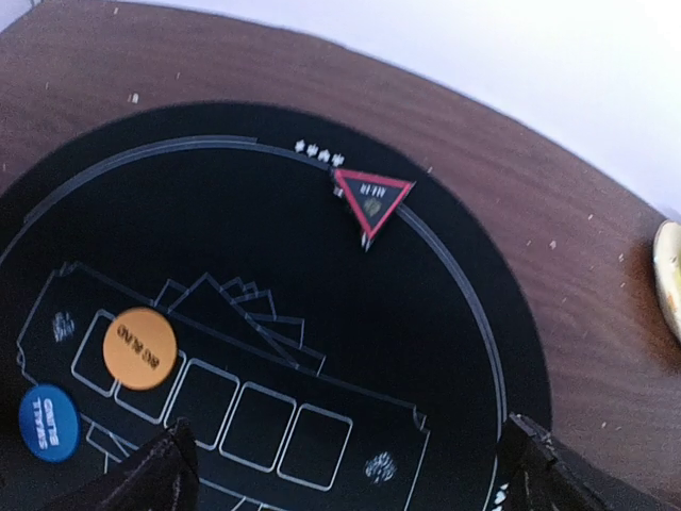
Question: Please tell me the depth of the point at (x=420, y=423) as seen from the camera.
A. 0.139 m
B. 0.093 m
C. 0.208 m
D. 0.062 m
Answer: C

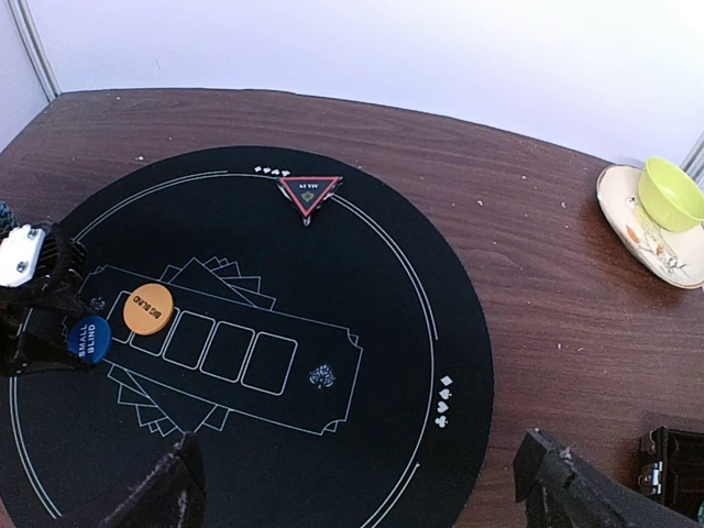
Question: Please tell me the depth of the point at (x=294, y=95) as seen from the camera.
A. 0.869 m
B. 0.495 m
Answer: B

